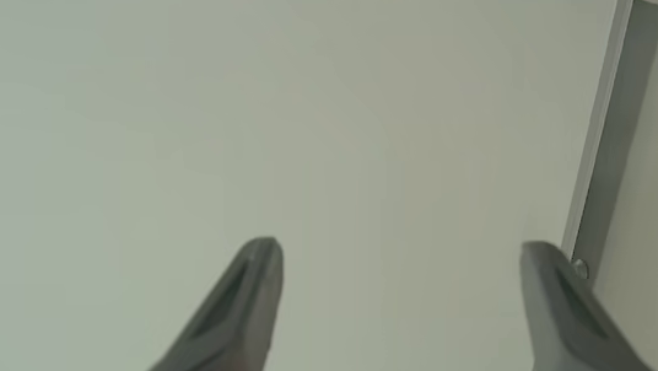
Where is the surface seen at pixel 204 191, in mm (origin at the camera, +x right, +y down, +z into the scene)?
(-149, 7, 750)

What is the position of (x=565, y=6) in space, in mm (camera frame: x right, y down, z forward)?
(276, -209, 709)

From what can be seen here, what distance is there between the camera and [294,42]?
27.43 inches

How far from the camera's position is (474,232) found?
81.8 cm

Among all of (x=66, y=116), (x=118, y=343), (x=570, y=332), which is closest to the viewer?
(x=570, y=332)

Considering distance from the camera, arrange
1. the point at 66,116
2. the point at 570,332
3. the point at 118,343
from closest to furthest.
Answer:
the point at 570,332, the point at 66,116, the point at 118,343

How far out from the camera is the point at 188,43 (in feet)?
2.244

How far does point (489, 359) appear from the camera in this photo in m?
0.914

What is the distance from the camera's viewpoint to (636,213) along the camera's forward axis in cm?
80.7

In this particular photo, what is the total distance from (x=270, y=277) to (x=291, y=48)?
0.619 meters

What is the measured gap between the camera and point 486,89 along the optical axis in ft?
2.424

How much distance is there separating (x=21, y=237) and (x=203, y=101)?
0.274 metres

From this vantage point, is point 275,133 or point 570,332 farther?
point 275,133

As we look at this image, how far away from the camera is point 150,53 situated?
68.3 centimetres

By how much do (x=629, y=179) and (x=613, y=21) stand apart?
8.97 inches

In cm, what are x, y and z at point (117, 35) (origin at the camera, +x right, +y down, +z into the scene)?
(-21.9, -15.6, 67.1)

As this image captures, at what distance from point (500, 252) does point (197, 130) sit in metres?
0.435

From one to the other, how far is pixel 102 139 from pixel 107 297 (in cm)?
21.1

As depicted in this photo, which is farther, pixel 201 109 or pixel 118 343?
pixel 118 343

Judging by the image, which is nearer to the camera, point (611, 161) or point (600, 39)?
point (600, 39)

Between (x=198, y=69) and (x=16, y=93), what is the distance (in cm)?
19.1

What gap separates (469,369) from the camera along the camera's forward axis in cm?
91.8

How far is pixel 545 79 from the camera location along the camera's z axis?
2.429 ft
